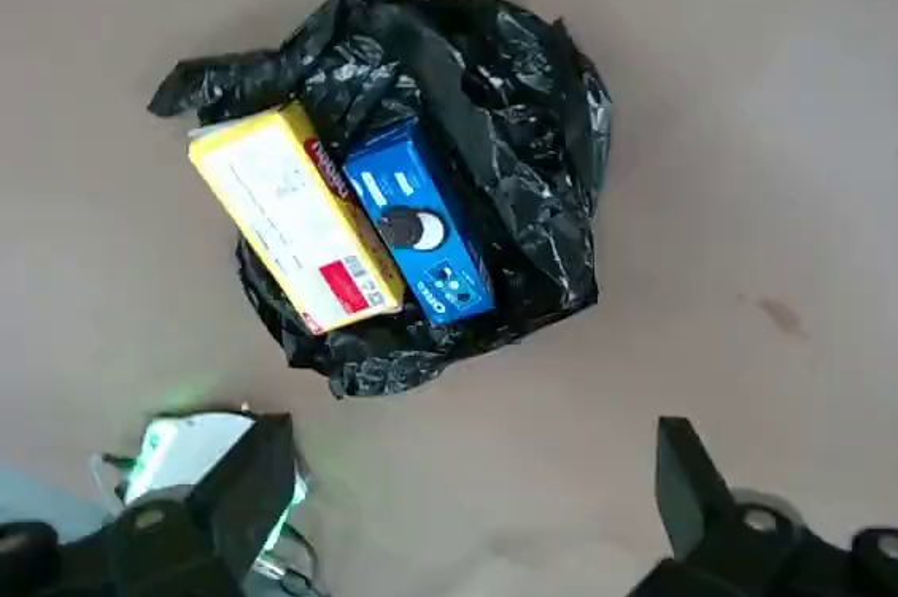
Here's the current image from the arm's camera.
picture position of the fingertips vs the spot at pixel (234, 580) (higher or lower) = higher
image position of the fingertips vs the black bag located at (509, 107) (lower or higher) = lower
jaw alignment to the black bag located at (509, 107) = 0.2 cm to the right, then 9.8 cm up
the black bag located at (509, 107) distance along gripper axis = 28.7 cm
